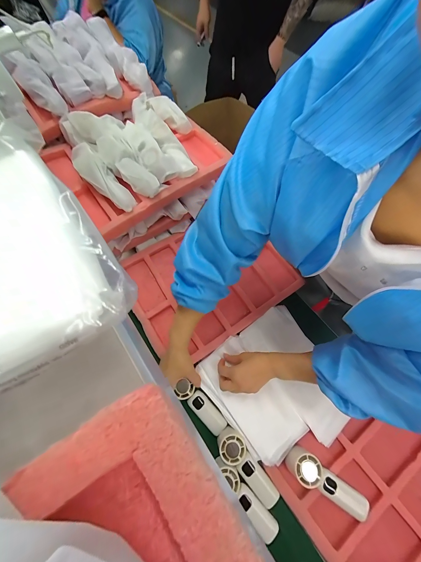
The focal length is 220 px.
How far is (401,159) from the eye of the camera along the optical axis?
17.0 centimetres

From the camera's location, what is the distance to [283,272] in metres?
0.62

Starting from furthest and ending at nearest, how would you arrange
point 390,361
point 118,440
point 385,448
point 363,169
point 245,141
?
point 385,448 > point 390,361 > point 245,141 > point 363,169 > point 118,440

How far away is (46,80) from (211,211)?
582 mm

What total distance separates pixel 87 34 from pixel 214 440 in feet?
3.51

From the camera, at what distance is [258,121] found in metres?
0.24

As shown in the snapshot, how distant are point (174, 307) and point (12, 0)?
179.3cm

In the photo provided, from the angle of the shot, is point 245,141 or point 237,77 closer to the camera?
point 245,141

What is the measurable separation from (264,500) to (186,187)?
0.69 m

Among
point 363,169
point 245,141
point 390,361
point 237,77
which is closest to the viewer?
point 363,169

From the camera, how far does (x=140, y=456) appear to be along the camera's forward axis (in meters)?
0.09

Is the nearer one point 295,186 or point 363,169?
point 363,169

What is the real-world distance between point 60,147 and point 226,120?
1.23 m

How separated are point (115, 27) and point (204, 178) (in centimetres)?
97.3

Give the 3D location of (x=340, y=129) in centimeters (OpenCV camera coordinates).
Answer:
(10.2, -11.8, 17.4)

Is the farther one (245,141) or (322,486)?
(322,486)

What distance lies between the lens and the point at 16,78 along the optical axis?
0.54 meters

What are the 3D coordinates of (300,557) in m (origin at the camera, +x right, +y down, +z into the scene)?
(0.181, 0.559, 0.449)

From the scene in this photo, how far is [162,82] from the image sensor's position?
122.6cm

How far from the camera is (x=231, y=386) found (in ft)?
1.56

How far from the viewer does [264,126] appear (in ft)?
0.75

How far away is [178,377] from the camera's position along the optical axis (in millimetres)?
493

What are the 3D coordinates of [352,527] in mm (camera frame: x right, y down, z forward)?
(270, 467, 420)
